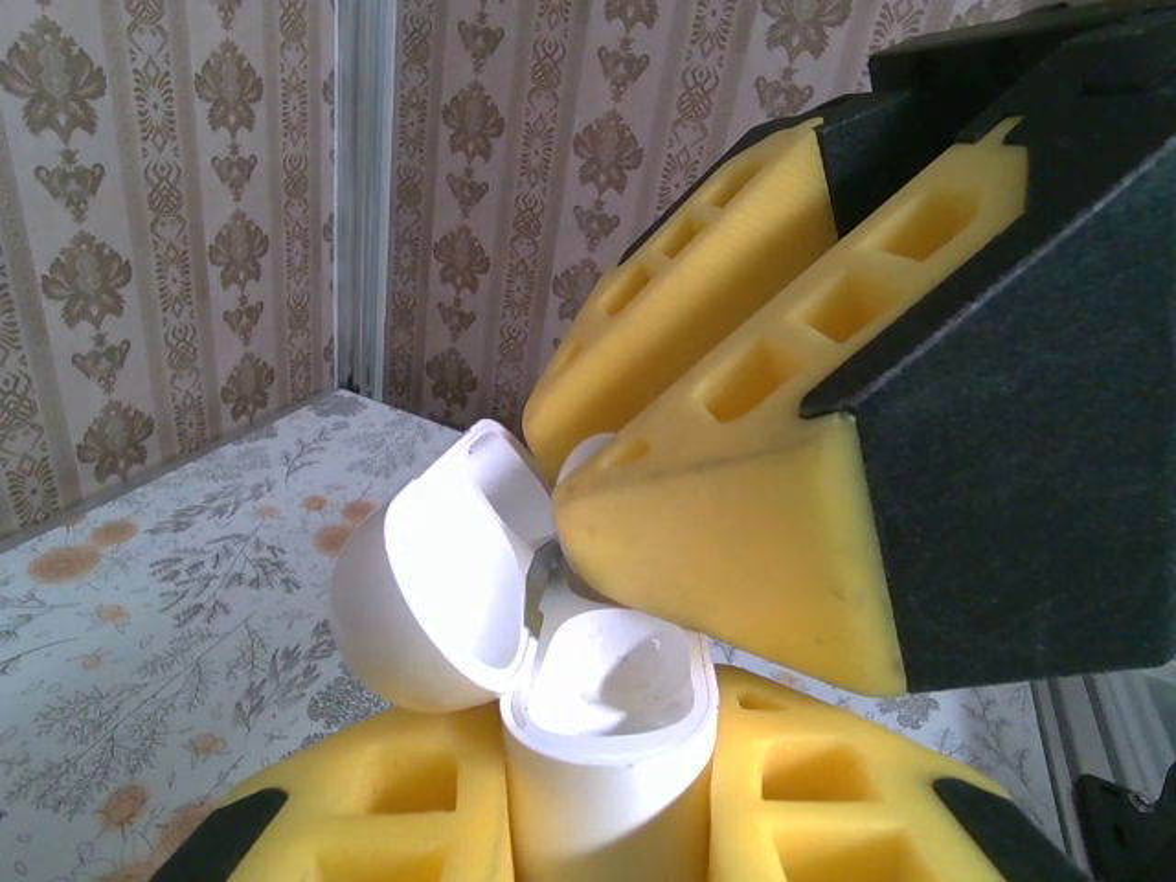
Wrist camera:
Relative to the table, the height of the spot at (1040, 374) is 347 millimetres.
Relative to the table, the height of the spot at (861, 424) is 341 millimetres.
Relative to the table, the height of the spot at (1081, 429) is 343 millimetres.
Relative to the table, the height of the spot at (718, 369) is 337 millimetres.
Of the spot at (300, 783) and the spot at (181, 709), the spot at (300, 783) is higher.
